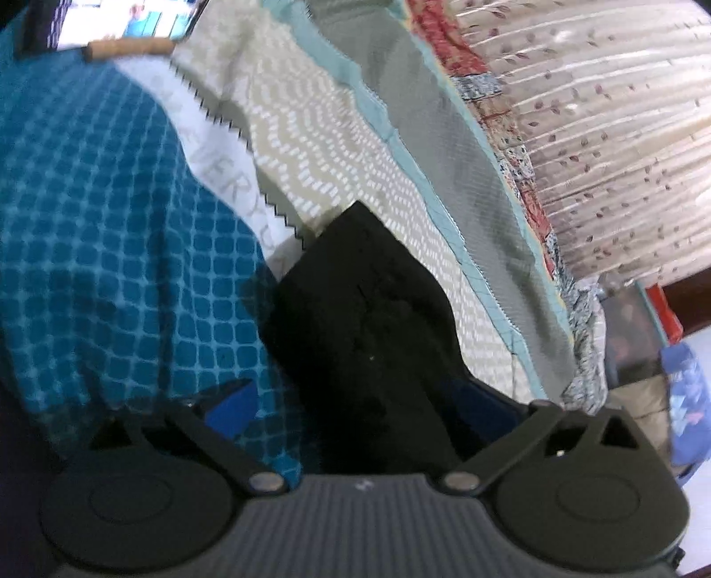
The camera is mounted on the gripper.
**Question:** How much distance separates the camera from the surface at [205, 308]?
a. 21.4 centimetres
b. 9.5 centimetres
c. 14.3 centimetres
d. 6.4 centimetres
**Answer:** c.

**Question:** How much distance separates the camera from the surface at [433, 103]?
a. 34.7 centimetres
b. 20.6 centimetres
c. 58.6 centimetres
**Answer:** c.

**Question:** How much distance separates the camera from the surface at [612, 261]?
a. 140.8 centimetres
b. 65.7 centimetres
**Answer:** a.

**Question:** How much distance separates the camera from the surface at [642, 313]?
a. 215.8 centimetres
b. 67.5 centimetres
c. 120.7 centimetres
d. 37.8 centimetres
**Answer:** c.

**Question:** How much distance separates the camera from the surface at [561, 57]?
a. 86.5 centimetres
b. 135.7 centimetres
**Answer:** a.

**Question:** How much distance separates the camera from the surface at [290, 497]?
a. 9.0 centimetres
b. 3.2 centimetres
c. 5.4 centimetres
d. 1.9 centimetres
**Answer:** c.

